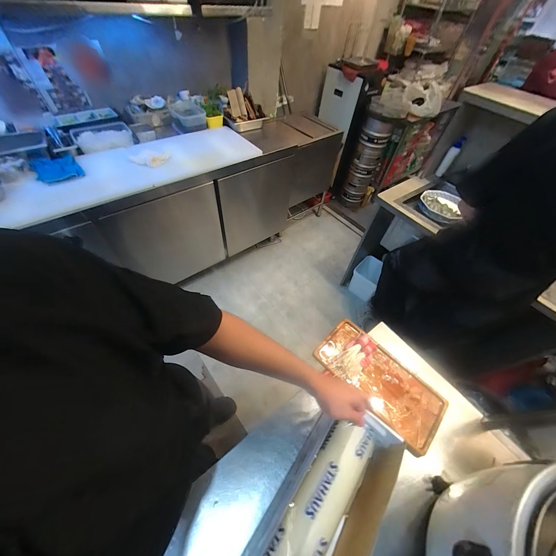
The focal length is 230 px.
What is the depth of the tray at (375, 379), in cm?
68.0
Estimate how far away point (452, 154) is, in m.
1.365
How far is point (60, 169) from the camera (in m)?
1.031
